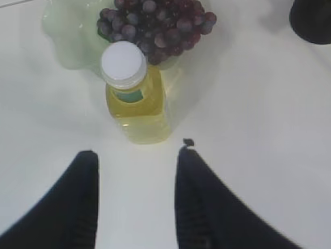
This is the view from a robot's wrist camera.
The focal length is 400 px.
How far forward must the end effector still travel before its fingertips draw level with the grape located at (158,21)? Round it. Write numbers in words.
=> sixteen inches
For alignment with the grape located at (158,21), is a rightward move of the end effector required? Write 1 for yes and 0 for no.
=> 1
